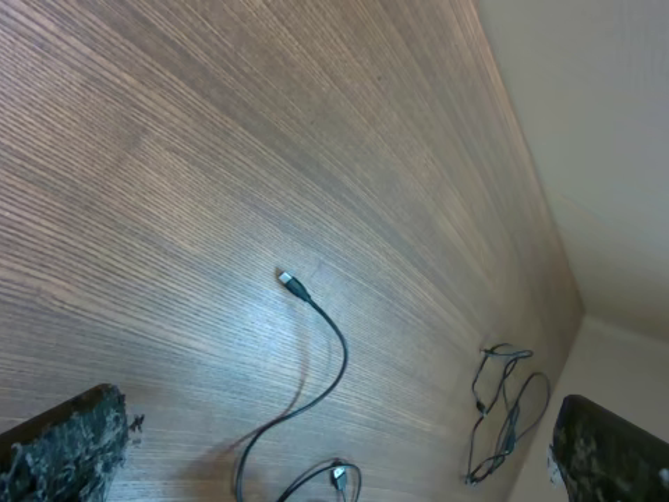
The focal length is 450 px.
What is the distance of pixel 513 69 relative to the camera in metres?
0.467

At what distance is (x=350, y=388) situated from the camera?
43.1cm

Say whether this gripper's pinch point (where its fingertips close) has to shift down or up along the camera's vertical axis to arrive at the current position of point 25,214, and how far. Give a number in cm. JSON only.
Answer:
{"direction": "up", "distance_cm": 5.1}

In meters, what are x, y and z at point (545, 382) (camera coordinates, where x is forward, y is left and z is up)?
(0.961, -0.458, -0.285)

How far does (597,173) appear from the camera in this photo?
1.821 ft

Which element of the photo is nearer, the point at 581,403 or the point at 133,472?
the point at 581,403

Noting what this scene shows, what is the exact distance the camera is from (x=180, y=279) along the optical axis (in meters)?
0.271

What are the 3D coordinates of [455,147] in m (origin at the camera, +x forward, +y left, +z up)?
(0.452, -0.122, 0.105)

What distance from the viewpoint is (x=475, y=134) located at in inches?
18.70

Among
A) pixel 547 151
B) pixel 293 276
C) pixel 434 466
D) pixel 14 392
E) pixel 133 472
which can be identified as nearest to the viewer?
pixel 14 392

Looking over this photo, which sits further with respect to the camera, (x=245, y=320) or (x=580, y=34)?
(x=580, y=34)

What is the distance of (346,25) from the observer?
1.021 feet

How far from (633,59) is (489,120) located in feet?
0.458

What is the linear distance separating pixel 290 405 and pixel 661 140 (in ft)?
1.479

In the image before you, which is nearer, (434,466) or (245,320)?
(245,320)

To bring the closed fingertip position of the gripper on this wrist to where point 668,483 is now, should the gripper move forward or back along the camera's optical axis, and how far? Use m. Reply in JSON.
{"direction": "back", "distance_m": 0.033}

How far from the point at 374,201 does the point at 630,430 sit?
1.040 ft

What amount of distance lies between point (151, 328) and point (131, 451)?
80 millimetres

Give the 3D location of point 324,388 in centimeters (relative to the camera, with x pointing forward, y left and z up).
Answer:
(40.0, 0.9, -12.1)

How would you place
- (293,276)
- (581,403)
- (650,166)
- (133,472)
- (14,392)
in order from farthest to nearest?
1. (650,166)
2. (293,276)
3. (133,472)
4. (14,392)
5. (581,403)

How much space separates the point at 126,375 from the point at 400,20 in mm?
316

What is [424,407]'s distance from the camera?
1.842ft

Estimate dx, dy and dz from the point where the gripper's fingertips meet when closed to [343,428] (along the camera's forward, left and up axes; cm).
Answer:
(34.7, -0.8, -14.0)

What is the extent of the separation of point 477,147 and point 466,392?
1.177 feet

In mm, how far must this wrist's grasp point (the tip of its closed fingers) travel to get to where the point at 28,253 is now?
188

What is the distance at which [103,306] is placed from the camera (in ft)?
0.798

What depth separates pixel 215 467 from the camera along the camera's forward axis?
0.332 metres
